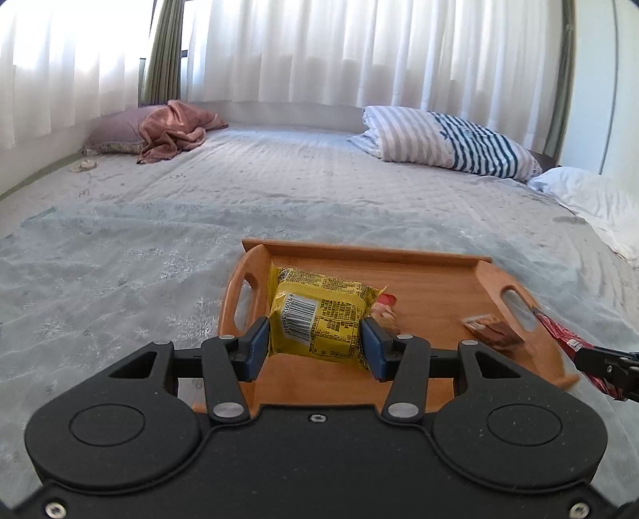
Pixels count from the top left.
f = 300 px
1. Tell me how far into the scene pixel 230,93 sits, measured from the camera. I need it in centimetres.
138.3
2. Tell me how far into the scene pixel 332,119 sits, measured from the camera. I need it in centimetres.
145.7
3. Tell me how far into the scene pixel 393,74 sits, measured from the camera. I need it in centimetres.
131.2
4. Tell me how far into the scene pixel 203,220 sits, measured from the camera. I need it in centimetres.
43.9
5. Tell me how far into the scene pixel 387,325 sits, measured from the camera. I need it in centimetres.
25.0
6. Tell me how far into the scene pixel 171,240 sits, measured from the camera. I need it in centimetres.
39.1
